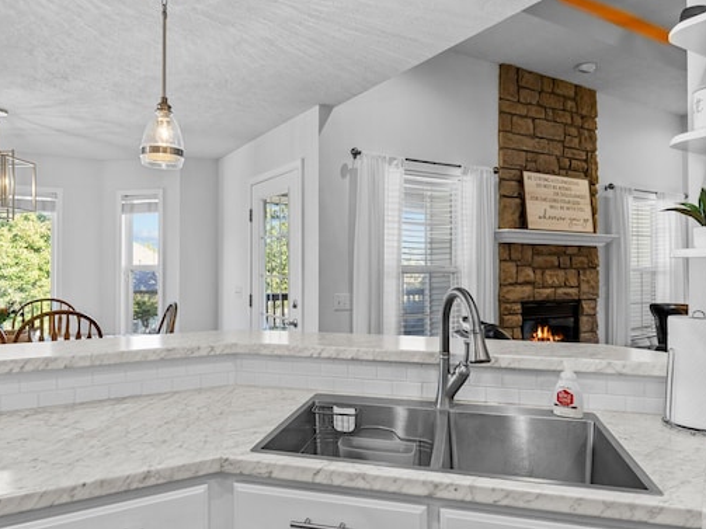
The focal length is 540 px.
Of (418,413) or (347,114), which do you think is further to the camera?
(347,114)

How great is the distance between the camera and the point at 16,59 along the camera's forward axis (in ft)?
8.76

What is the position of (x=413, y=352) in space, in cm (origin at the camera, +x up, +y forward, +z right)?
(-29, 176, 19)

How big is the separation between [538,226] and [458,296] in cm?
338

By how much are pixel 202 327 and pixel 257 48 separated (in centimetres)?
362

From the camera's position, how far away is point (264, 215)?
451 cm

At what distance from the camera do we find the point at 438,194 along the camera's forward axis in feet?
14.2

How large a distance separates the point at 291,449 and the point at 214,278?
14.1 ft

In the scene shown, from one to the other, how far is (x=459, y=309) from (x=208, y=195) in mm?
2901

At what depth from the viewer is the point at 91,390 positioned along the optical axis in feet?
5.53

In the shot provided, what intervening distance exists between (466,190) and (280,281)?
5.48 ft

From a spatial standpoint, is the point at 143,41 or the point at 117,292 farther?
the point at 117,292

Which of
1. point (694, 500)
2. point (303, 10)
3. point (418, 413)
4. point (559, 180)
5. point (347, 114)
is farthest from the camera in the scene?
point (559, 180)

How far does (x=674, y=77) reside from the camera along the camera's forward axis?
504 centimetres

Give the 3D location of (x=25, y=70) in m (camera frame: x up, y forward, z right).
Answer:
(1.06, 2.83, -1.78)

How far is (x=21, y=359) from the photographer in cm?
156

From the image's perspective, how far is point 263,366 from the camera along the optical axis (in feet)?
6.31

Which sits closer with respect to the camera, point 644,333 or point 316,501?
point 316,501

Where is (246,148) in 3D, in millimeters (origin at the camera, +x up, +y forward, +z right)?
(1060, 4857, -974)

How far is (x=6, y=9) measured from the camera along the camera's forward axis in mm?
2124

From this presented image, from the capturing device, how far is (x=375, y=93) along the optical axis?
13.0ft

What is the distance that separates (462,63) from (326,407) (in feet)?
11.8

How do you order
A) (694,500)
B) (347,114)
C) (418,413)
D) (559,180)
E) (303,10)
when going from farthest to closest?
(559,180)
(347,114)
(303,10)
(418,413)
(694,500)
